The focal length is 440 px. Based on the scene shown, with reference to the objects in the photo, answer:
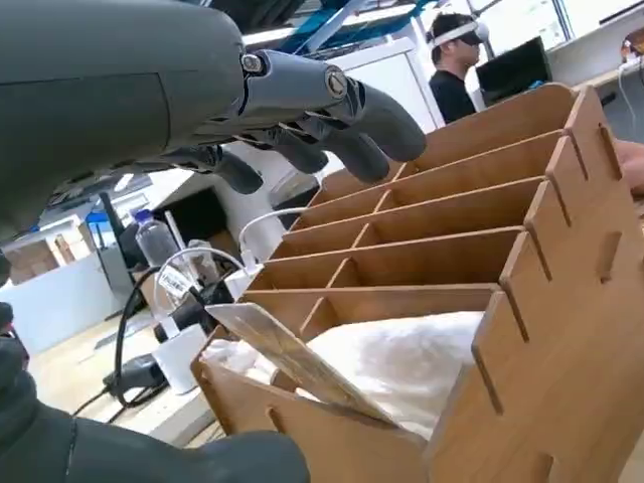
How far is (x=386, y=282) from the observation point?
0.209 meters

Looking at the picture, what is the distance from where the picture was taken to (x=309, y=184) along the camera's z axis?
547 millimetres

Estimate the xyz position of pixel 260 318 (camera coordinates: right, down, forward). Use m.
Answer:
(-0.017, 0.021, 0.120)

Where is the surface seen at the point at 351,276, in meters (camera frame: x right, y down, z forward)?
(0.015, 0.017, 0.220)

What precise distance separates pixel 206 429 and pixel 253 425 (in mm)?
118

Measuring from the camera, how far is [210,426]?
1.069 feet

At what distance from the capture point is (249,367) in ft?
0.843

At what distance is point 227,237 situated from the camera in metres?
1.008

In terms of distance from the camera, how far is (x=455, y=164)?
206 mm

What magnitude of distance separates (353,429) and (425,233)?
101 mm

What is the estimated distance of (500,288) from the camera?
13.7 centimetres

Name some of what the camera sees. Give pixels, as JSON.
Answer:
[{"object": "card", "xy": [299, 358]}]

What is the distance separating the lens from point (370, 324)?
0.578 ft
